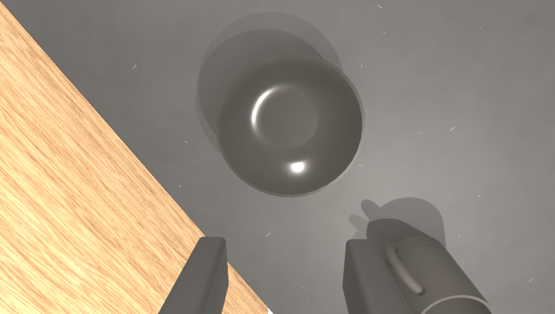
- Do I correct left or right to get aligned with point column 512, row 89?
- right
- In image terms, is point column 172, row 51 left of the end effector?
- yes
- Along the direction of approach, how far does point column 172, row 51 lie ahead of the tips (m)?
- 0.244 meters
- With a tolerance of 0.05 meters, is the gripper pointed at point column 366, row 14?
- no
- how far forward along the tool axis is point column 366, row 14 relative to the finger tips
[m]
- 0.246 meters
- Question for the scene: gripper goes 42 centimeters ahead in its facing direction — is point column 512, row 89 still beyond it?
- no
